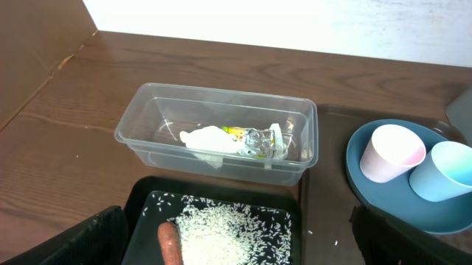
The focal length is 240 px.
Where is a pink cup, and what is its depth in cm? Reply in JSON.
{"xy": [395, 149], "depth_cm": 37.9}
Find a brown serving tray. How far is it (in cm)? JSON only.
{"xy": [328, 202], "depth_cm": 40.0}
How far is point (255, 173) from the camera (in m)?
0.401
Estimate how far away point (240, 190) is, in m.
0.405
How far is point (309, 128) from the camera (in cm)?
39.5
